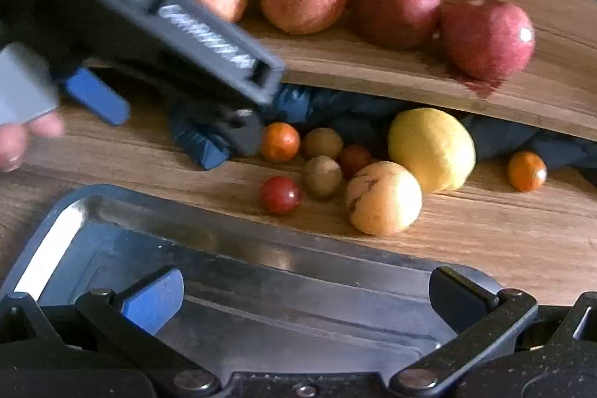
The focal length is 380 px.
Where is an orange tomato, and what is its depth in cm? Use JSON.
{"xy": [280, 141], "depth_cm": 26.7}
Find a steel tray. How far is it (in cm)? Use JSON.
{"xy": [62, 229], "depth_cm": 21.9}
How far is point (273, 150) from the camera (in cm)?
26.9
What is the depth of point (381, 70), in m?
0.252
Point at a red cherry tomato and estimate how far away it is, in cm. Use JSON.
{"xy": [280, 195], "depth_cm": 24.1}
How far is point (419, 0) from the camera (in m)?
0.235
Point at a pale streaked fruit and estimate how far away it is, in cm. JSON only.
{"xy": [383, 197], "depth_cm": 22.0}
